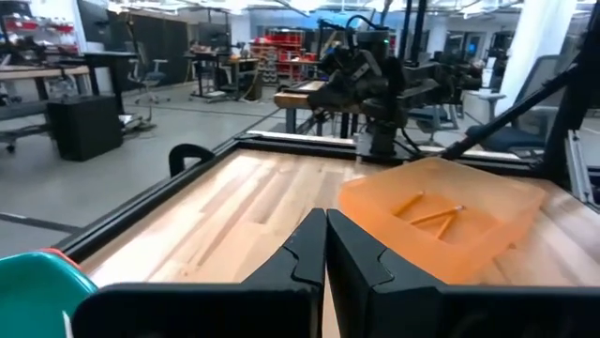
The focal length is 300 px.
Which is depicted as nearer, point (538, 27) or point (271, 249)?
point (271, 249)

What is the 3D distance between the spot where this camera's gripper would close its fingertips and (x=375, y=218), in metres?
0.293

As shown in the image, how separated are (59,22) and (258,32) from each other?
3063 mm

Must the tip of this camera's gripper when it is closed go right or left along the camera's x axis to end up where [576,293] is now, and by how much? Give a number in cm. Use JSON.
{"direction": "right", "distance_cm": 2.2}

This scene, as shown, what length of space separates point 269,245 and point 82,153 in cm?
351.7

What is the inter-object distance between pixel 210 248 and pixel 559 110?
2.382ft

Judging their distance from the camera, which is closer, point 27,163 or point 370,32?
point 370,32

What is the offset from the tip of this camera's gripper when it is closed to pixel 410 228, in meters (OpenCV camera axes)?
(0.114, 0.046, 0.238)

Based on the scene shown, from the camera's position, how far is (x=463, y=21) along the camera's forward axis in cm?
457.9

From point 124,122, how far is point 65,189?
1.733 meters

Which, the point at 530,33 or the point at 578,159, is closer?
the point at 578,159

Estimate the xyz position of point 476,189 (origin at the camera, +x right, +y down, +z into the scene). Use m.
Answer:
(0.302, 0.030, 0.521)

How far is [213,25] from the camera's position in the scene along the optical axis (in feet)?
18.566

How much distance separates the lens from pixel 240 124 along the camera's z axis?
4.686 metres

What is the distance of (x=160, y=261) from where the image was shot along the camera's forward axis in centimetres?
37.4

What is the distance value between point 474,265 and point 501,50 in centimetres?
534.8

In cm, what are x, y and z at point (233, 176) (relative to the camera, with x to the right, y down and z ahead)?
(-14.2, 0.9, 63.2)

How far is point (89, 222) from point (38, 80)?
7.889 ft

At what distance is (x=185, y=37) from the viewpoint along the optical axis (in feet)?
19.324

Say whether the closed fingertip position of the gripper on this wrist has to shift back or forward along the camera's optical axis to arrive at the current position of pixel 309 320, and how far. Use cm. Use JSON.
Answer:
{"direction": "back", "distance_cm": 7.4}

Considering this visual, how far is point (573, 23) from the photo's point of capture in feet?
13.269

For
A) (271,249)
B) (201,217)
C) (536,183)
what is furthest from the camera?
(536,183)

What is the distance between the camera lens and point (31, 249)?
1.792 meters

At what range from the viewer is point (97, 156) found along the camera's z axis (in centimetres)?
329.4

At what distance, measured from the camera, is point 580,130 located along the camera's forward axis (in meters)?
0.625

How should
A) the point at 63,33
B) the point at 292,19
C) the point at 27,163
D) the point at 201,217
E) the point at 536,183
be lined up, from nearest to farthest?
the point at 201,217, the point at 536,183, the point at 27,163, the point at 63,33, the point at 292,19

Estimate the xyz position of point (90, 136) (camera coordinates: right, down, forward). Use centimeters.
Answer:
(-223.7, -37.1, 318.0)
